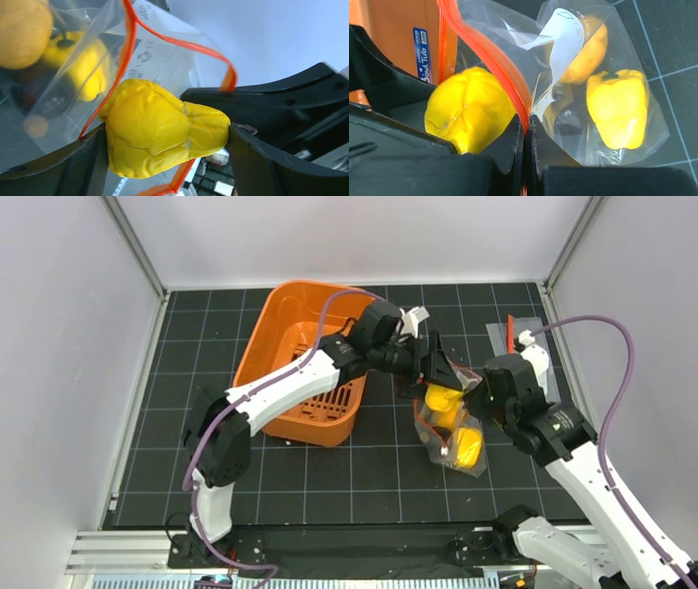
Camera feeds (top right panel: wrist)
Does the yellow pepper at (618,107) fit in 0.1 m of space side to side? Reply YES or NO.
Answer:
YES
